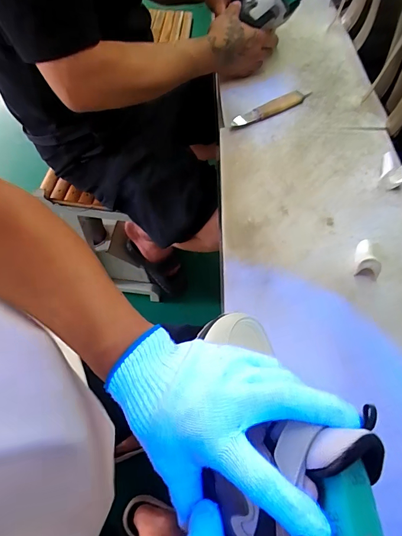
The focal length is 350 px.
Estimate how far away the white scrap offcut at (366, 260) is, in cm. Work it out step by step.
Edges: (367, 239), (367, 277)
True size parallel to the image plane ≈ 5.0 cm
Size in the image = 277 − 239 = 38 px
Depth = focal length × true size / size in the image = 350 × 5.0 / 38 = 46.1 cm
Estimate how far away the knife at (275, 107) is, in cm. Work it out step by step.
Edges: (230, 127), (310, 92)
True size parallel to the image plane ≈ 15.9 cm
Size in the image = √((310 − 230)² + (127 − 92)²) = 87 px
Depth = focal length × true size / size in the image = 350 × 15.9 / 87 = 64.0 cm
